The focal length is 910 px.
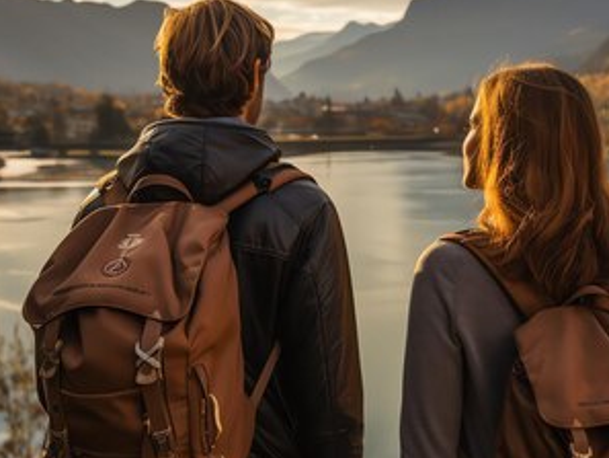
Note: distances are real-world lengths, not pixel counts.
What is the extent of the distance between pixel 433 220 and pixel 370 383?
19.2 m

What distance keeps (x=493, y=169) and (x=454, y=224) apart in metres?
35.4

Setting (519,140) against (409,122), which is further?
(409,122)

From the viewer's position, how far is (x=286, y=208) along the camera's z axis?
1519 mm

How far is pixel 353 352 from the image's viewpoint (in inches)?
62.9

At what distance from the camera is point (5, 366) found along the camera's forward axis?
65.2ft

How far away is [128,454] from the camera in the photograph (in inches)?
55.4

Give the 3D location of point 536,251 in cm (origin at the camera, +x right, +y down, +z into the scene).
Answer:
(35, 3, 135)

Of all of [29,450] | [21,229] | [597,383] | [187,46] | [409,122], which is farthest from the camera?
[409,122]

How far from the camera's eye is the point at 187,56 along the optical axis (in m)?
1.56

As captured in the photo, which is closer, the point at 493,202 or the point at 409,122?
the point at 493,202

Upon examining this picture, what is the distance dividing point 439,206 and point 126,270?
137 ft

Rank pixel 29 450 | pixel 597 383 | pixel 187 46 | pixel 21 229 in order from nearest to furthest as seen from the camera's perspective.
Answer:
pixel 597 383 < pixel 187 46 < pixel 29 450 < pixel 21 229

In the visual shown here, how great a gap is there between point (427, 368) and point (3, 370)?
60.7 ft

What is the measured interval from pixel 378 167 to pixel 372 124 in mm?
13312

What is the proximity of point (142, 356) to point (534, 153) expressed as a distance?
659mm

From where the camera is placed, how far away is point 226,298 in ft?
4.73

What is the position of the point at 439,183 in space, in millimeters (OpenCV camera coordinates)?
(7937, -2639, 53081)

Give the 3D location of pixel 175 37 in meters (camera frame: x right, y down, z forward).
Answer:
(-0.22, -0.32, 1.57)

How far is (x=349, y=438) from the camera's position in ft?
5.29

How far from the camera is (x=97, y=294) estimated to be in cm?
137

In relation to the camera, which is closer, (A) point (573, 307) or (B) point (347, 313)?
(A) point (573, 307)

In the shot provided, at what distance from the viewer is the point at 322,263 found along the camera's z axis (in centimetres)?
154
